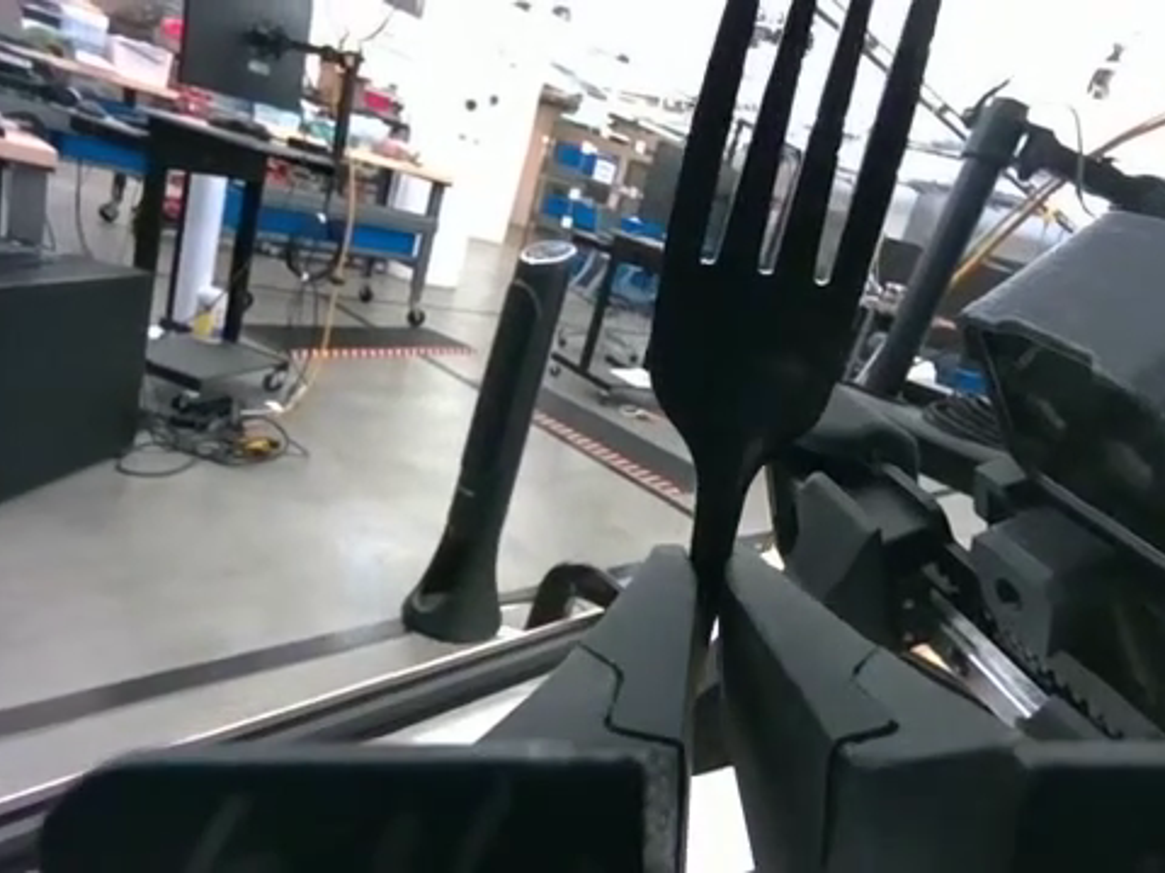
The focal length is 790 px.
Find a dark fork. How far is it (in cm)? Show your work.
Position in the image: (748, 347)
Opposite edges: (666, 261), (853, 313)
Apparent size = sqrt((853 - 666)^2 + (313 - 261)^2) = 194 px
True size ≈ 2.4 cm
Distance = focal length * true size / apparent size = 790 * 2.4 / 194 = 9.8 cm
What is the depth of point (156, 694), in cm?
151.9
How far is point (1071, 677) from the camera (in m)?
0.15
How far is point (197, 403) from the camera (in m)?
2.82
